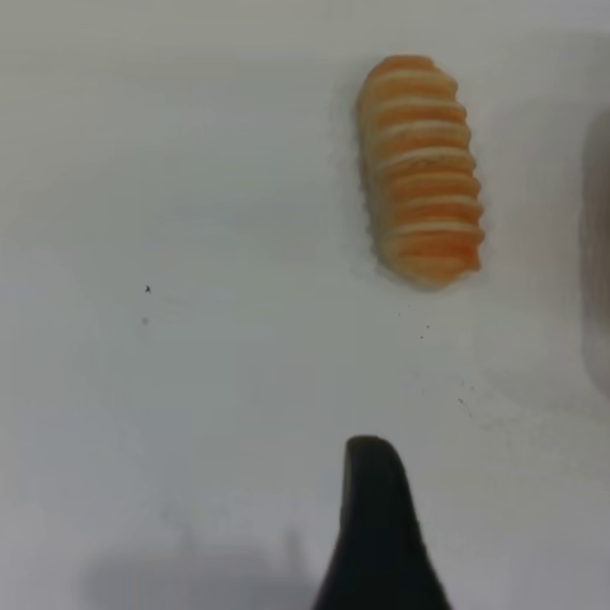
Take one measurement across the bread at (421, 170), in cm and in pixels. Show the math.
Physical size ≈ 6.5 cm
Endpoints: (364, 180), (474, 162)
Apparent size = √((474 − 364)² + (180 − 162)²) = 111 px
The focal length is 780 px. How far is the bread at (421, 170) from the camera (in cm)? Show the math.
Depth = focal length × physical size ÷ apparent size = 780 × 6.5 ÷ 111 = 45.7 cm
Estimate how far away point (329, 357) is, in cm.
45.4
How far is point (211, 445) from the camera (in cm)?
43.7
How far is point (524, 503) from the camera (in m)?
0.430
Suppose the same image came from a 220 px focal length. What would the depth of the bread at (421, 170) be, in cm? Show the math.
Depth = focal length × physical size ÷ apparent size = 220 × 6.5 ÷ 111 = 12.9 cm
